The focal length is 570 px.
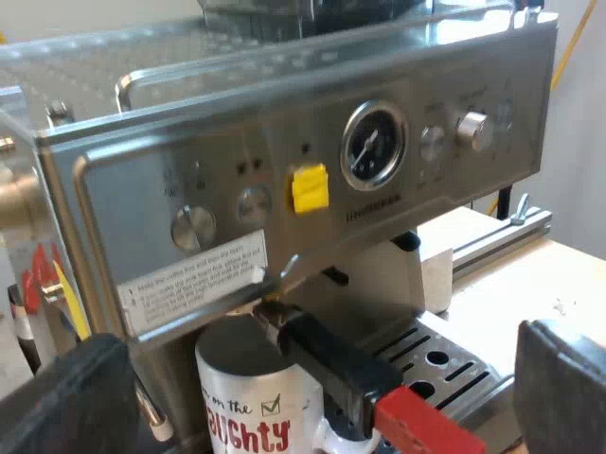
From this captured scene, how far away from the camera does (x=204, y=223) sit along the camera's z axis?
240 millimetres

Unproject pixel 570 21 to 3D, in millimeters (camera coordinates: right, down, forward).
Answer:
(589, -500, 1313)

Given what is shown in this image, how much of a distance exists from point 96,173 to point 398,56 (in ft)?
0.508

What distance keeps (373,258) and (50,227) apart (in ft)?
0.946

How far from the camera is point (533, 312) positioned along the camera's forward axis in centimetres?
63.2

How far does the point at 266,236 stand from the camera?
10.39 inches

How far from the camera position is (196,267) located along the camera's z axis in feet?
0.804

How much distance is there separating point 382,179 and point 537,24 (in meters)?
0.136

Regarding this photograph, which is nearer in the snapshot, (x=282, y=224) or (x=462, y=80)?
(x=282, y=224)

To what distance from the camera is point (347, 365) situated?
0.890 ft

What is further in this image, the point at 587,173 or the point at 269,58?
the point at 587,173

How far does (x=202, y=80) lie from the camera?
0.766 feet

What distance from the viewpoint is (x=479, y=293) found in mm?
671

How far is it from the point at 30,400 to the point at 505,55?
309 mm

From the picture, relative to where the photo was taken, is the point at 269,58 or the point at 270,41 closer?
the point at 269,58

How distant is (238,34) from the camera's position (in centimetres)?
36.5

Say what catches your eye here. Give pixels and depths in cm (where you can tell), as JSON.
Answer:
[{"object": "dark bean hopper", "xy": [303, 14]}, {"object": "brushed-steel espresso machine", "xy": [284, 161], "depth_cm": 25.6}, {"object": "pale wall", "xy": [578, 142], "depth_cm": 142.8}]

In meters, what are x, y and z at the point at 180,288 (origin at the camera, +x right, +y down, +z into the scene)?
(-0.055, 0.020, 0.244)
